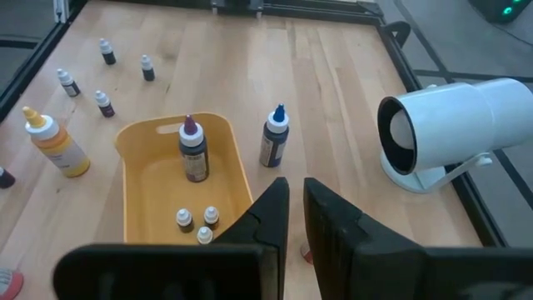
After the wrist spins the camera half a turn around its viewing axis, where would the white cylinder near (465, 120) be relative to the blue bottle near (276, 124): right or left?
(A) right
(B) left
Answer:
(B) left
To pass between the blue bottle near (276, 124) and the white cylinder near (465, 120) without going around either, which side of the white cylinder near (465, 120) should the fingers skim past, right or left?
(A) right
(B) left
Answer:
(B) left
